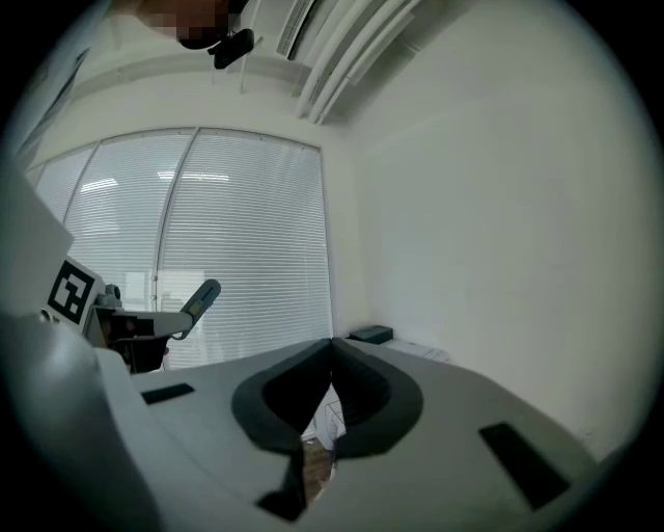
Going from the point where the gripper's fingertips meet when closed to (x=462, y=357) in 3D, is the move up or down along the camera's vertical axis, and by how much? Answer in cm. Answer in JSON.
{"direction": "down", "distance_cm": 36.5}

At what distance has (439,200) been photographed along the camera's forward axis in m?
0.644

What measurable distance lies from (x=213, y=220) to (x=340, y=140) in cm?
135.2

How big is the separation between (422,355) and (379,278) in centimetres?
53.3

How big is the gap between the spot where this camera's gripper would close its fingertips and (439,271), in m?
0.758

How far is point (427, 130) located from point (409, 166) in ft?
0.783

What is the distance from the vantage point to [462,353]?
1.719ft

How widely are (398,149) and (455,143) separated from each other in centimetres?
37.8

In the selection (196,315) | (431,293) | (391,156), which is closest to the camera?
(196,315)

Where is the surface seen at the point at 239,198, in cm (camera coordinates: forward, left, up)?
(87.3, 59.7, 41.7)

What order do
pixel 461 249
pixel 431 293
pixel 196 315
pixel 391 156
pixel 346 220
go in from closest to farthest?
pixel 196 315, pixel 461 249, pixel 431 293, pixel 391 156, pixel 346 220

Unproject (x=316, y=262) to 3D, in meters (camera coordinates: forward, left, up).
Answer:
(1.047, 0.106, 0.013)

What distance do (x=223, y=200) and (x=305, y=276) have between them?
28.43 inches

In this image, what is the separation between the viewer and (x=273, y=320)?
865mm

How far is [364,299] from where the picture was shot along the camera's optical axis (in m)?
1.117

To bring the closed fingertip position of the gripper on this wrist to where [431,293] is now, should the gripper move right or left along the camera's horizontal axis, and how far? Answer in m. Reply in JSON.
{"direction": "right", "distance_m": 0.494}

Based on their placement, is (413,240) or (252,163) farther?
(252,163)

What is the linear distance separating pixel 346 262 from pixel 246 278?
65.6 cm

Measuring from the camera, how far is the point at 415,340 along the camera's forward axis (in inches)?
29.68

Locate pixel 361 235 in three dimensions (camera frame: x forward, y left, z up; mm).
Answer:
(1171, -220, 220)

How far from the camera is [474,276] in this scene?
0.517 metres

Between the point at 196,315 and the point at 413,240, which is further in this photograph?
the point at 413,240

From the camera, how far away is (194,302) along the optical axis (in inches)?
7.05

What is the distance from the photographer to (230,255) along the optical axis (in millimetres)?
816

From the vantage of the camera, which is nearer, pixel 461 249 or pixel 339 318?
pixel 461 249

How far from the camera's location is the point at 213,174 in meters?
0.807

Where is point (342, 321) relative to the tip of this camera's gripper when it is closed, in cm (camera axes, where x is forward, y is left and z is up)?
(90.9, -7.5, -33.2)
